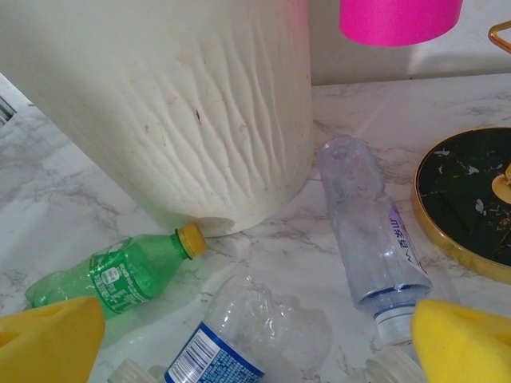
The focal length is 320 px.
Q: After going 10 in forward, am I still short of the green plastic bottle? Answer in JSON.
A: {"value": false}
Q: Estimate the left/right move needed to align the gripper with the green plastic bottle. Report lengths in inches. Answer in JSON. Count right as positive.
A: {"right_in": -4.1}
